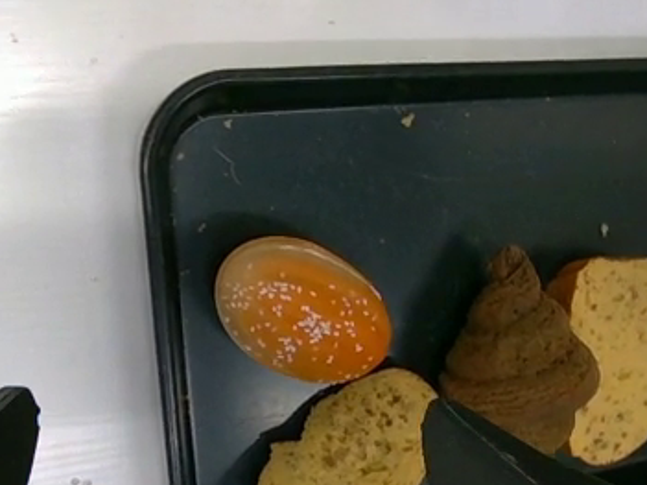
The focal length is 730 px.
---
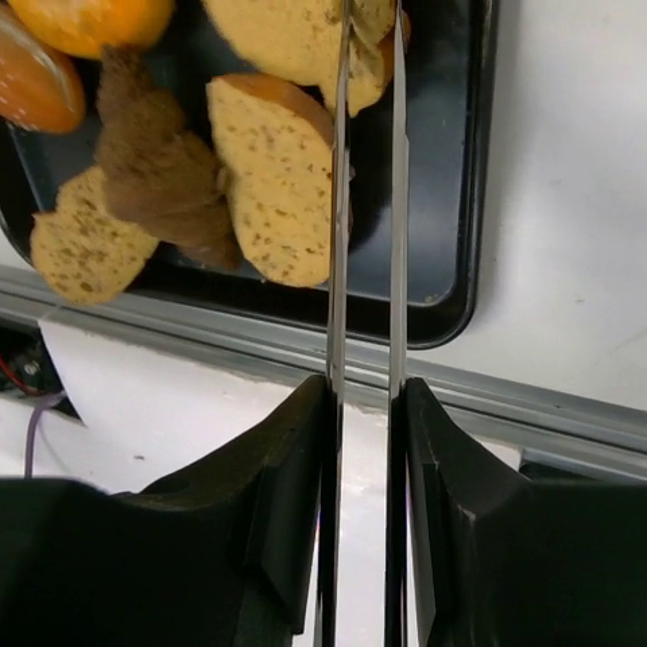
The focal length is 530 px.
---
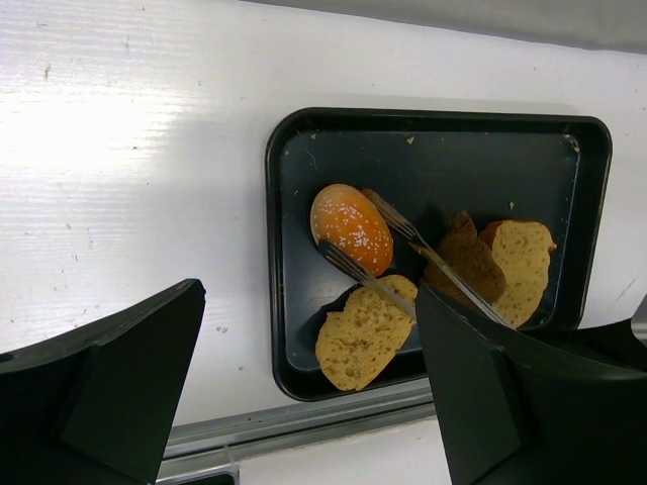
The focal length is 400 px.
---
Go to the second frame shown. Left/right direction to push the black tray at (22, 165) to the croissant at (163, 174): right.
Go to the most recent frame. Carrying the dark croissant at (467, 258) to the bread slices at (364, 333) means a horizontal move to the left in the frame.
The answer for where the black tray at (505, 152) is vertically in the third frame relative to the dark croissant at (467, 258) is up.
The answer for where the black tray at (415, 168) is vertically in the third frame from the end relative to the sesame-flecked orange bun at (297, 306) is up.
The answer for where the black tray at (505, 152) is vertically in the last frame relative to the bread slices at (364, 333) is up.
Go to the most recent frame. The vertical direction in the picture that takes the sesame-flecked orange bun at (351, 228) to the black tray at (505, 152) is up.
